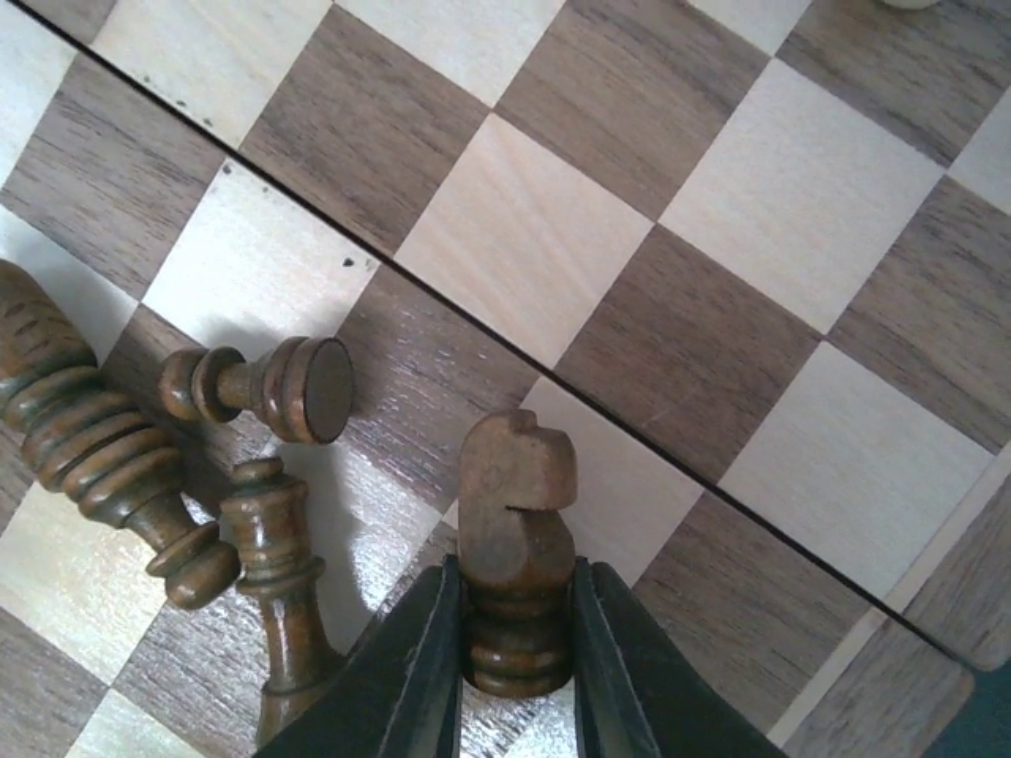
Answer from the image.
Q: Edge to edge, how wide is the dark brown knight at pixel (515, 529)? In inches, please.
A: I'd say 0.7 in.
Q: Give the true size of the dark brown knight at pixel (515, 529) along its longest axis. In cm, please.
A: It's about 4.0 cm long.
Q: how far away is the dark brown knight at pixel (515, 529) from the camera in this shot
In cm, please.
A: The dark brown knight at pixel (515, 529) sits about 8.5 cm away.
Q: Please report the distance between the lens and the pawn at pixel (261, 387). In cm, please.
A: Depth: 8.6 cm.
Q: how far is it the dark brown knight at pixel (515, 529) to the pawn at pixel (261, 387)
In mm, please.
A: Around 40 mm.
